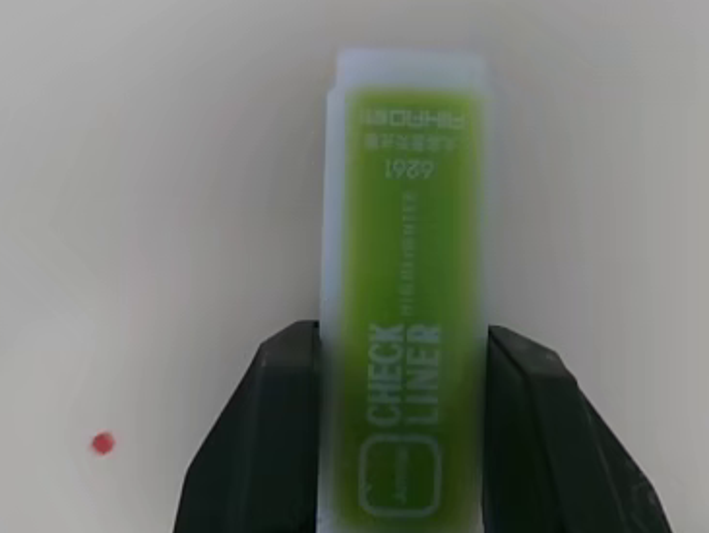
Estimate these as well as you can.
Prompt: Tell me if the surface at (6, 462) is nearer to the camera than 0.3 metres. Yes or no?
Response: yes

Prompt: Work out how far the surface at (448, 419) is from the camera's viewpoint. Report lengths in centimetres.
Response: 10.9 centimetres

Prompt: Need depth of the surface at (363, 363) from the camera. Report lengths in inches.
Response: 4.3 inches

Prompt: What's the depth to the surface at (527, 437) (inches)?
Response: 3.7 inches

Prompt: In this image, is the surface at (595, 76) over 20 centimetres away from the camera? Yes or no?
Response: no

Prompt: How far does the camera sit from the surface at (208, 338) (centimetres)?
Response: 13.6 centimetres

